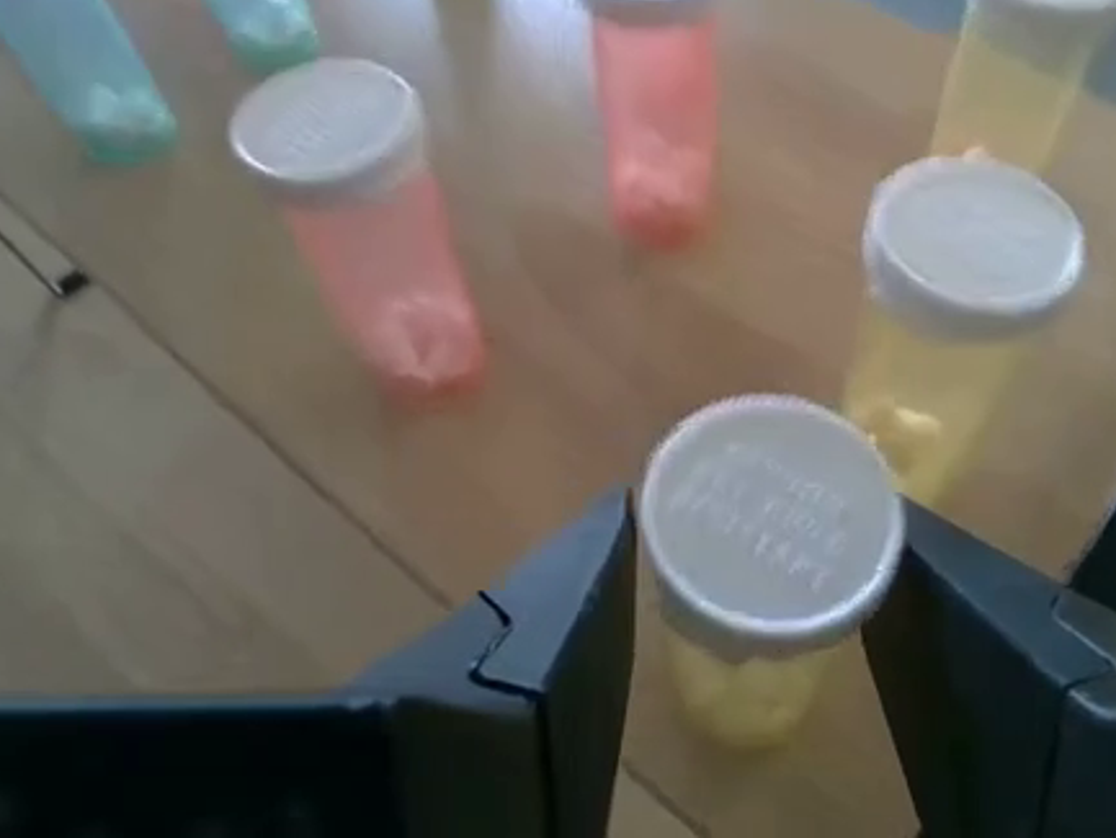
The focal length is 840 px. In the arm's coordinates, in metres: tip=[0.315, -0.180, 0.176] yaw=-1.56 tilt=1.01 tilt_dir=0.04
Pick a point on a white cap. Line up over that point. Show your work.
White cap: pixel (769, 511)
Going straight down, the gripper lands at: (758, 516)
Error right in the picture ≈ 0.000 m
Error up in the picture ≈ -0.011 m
Picture right, in the arm's axes = (cos(yaw), sin(yaw)) = (cos(-1.56), sin(-1.56)) = (0.011, -1.000)
Picture up, in the arm's axes = (-sin(yaw), cos(yaw)) = (1.000, 0.011)
Move = error right × picture right + error up × picture up = 0.000 × (0.011, -1.000) + (-0.011) × (1.000, 0.011) = (-0.011, 0.000) m
Goal = tip + move = (0.315, -0.180) + (-0.011, 0.000) = (0.304, -0.180) m
Distance to move = √((-0.011)² + 0.000²) = 0.011 m
Already lined up (within 0.02 m)? 0.011 < 0.02, so yes
